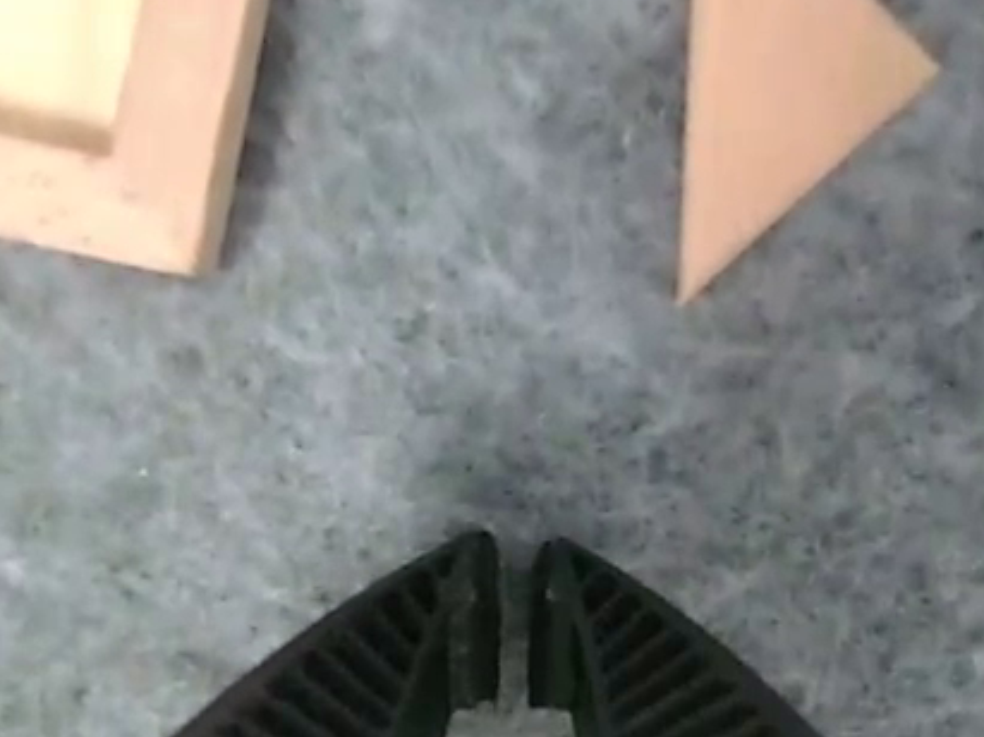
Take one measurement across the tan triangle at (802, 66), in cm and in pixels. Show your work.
Real span ≈ 2.5 cm
Opposite edges: (689, 61), (935, 73)
Span in pixels = √((935 - 689)² + (73 - 61)²) = 246 px
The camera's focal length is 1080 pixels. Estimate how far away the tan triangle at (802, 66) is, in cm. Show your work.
Distance = focal length × real span / span in pixels = 1080 × 2.5 / 246 = 11.0 cm
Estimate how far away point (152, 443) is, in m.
0.117
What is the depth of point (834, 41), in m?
0.109
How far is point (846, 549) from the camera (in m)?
0.127
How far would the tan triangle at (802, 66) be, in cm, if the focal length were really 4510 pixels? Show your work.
Distance = focal length × real span / span in pixels = 4510 × 2.5 / 246 = 45.8 cm
